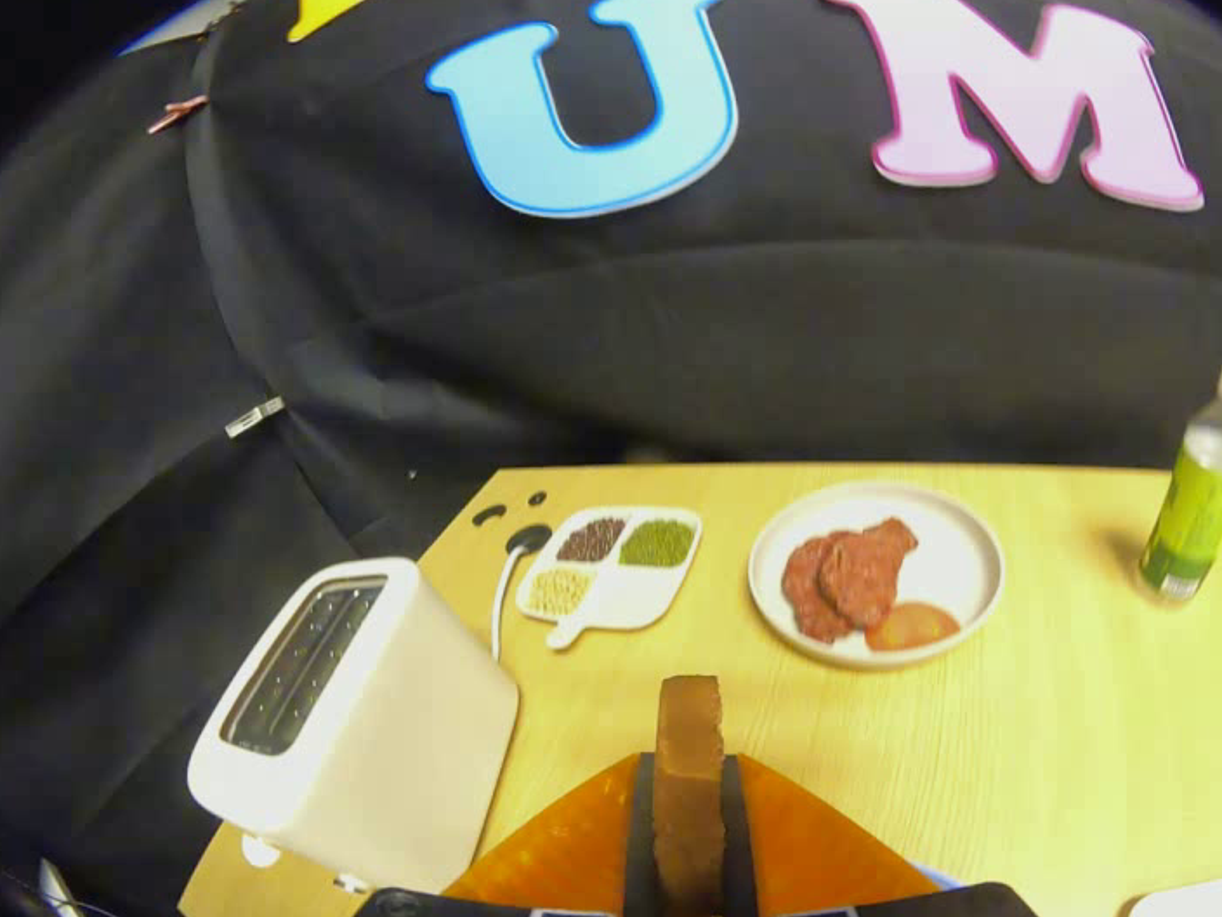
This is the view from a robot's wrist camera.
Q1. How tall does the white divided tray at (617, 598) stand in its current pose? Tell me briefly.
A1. The white divided tray at (617, 598) rises 2.1 centimeters from the table.

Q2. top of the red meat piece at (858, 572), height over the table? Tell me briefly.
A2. The top of the red meat piece at (858, 572) is 3.4 centimeters above the table.

